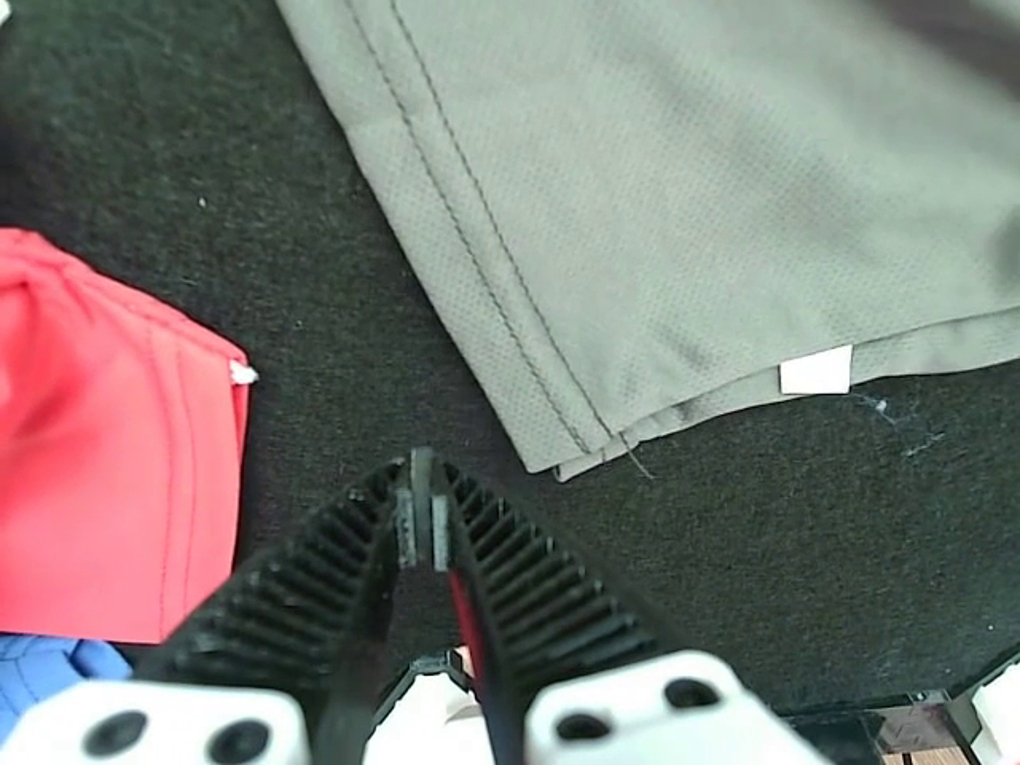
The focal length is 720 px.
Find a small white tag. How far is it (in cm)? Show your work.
Location: (819, 373)
Edge pixels: (779, 371), (849, 368)
Span in pixels = sqrt((849 - 779)^2 + (371 - 368)^2) = 70 px
Actual span ≈ 1.6 cm
Depth = focal length * actual span / span in pixels = 720 * 1.6 / 70 = 16.5 cm
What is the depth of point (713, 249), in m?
0.15
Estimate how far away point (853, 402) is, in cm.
17.7
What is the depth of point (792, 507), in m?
0.20
